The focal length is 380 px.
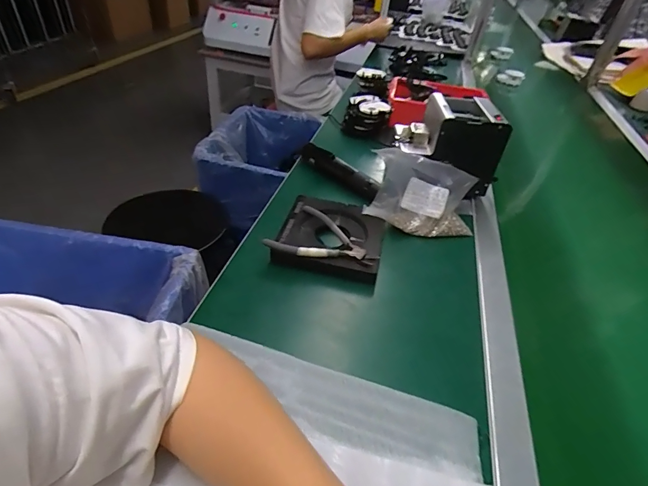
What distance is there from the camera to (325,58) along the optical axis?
4.404 feet

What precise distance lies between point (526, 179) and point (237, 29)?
59.78 inches

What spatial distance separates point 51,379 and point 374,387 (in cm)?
28.8

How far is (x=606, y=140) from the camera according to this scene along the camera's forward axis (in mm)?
1362

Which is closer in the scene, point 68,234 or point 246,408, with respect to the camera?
point 246,408

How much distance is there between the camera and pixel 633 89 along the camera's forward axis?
1331mm

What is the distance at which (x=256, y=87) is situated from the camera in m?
2.508

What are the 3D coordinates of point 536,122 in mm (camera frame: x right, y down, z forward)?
(868, -490, 1535)

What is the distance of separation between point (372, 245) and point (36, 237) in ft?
2.228

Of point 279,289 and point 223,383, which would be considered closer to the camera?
point 223,383

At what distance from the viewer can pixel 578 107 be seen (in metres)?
1.428

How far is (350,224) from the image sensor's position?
59.8 cm

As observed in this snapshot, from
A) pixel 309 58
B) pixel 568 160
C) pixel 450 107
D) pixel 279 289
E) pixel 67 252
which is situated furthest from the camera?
pixel 568 160

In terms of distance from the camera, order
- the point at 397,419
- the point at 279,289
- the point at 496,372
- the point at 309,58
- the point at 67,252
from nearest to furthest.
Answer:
the point at 397,419
the point at 496,372
the point at 279,289
the point at 67,252
the point at 309,58

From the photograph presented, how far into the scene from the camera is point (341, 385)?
39.6 cm

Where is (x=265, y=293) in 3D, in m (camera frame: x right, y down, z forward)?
(-0.080, 0.070, 0.514)

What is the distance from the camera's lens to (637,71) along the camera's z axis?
1303 millimetres

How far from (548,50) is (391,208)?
165.9 centimetres

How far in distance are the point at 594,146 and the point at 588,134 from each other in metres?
0.059

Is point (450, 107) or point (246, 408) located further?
point (450, 107)

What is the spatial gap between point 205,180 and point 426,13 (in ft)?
5.157

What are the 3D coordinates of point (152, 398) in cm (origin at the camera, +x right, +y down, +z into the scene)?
(-12.4, 11.2, 27.1)

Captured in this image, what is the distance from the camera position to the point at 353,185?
0.692 m
